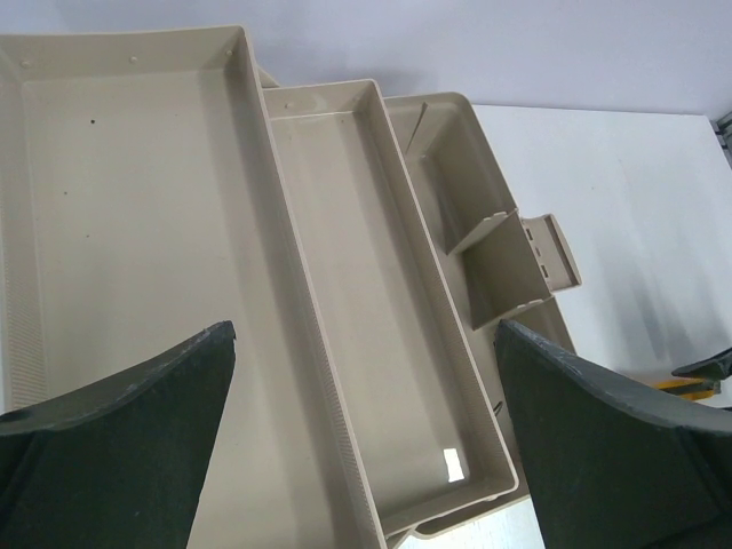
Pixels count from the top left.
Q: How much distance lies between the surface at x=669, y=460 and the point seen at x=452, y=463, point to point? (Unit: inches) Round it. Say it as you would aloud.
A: Thirteen inches
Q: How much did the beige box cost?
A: Can't tell from a photo.
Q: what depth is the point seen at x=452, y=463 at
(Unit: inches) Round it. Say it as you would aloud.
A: Fourteen inches
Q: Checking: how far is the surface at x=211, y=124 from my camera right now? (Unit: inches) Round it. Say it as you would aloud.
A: Thirteen inches
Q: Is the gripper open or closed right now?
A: The gripper is open, with a wide gap between its two dark fingers.
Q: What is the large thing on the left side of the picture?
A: It is a shallow, empty beige plastic tray or lid with raised edges.
